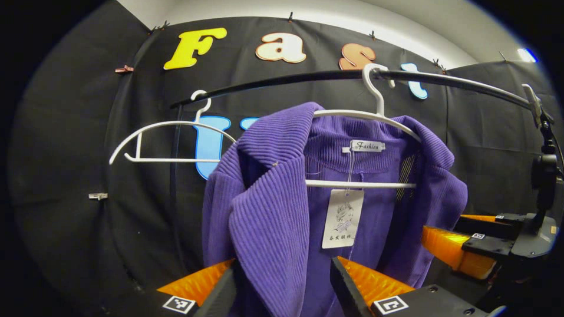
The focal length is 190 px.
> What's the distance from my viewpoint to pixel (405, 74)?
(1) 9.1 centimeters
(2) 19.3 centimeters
2
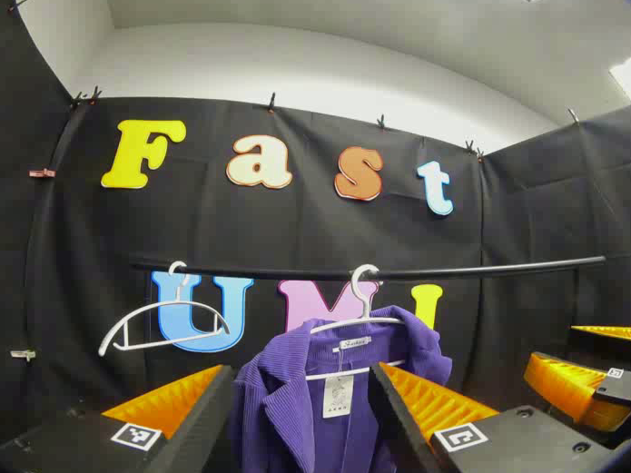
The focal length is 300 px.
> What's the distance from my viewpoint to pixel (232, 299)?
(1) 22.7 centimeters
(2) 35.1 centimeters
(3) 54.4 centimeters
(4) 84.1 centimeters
4
